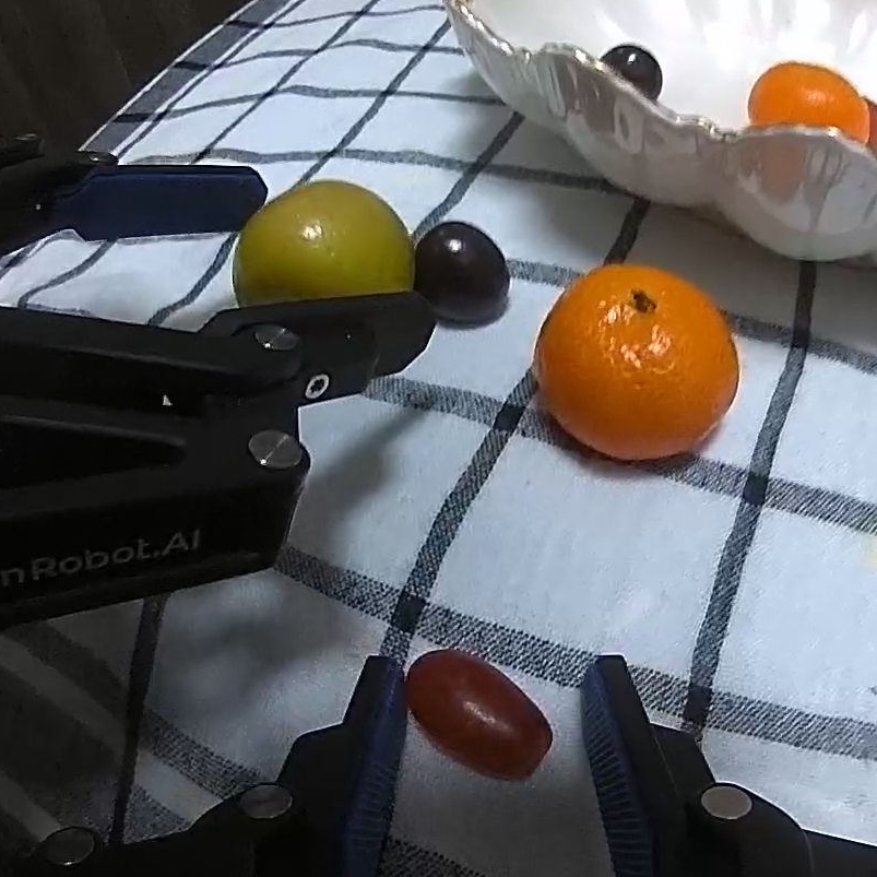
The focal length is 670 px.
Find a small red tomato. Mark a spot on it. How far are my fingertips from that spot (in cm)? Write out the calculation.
Where the fingertips would meet: at (499, 680), depth ≈ 12.9 cm
Small red tomato: at (480, 716), depth ≈ 11.7 cm
Forward = object depth − fingertip depth = 11.7 − 12.9 = -1.2 cm
Right of the fingertips ≈ -0.4 cm
Down from the fingertips ≈ 0.4 cm
Total distance = √(forward² + right² + down²) = √((-1.2)² + (-0.4)² + 0.4²) = 1.3 cm
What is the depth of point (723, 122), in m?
0.227
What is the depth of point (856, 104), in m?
0.180
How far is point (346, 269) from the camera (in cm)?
14.8
